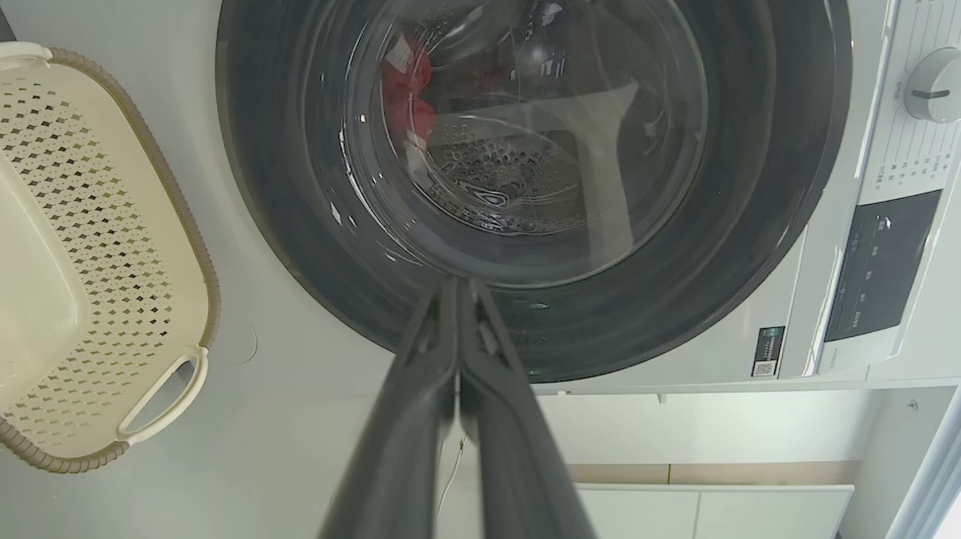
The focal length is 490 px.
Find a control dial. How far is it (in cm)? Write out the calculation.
Pixel: (946, 85)
Opposite edges: (937, 122), (955, 48)
Size in the image = sqrt((955 - 937)^2 + (122 - 48)^2) = 76 px
Actual size: about 5.1 cm
Distance from the camera = focal length * actual size / size in the image = 490 * 5.1 / 76 = 32.9 cm
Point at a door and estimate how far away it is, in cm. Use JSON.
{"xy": [524, 109], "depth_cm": 43.8}
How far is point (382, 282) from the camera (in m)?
0.440
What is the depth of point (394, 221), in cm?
44.6
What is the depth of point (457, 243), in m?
0.481
